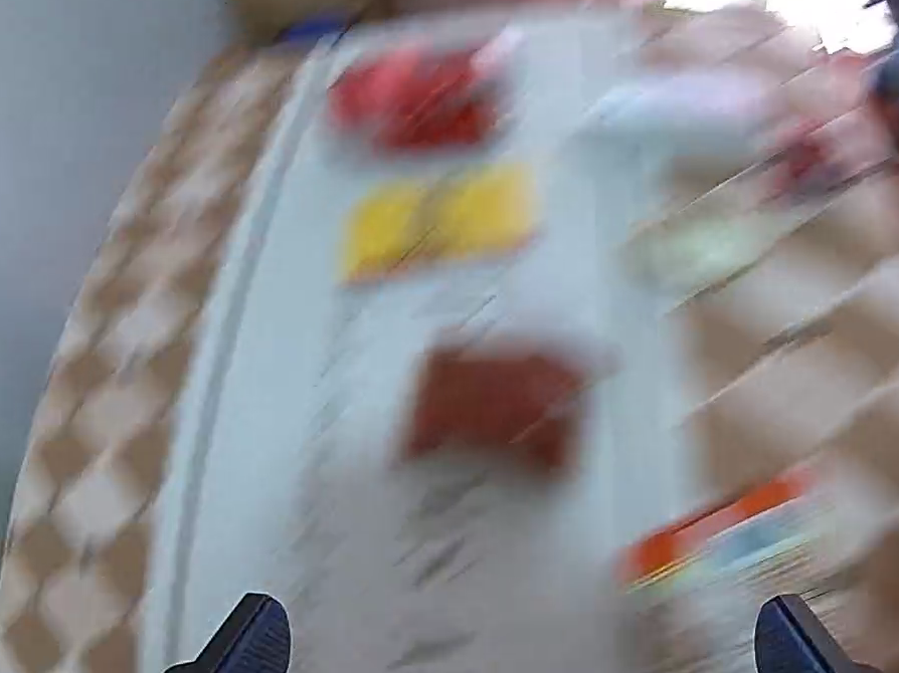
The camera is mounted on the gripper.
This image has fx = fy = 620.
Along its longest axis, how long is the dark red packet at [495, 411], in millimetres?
79 millimetres end to end.
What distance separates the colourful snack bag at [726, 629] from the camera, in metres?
0.218 metres, roughly.
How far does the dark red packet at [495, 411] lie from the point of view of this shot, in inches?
Its depth is about 11.1 inches.
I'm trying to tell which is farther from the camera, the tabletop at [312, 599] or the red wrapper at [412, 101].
The red wrapper is the farther one.
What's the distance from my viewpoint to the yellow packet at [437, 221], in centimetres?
Around 33.5 centimetres.
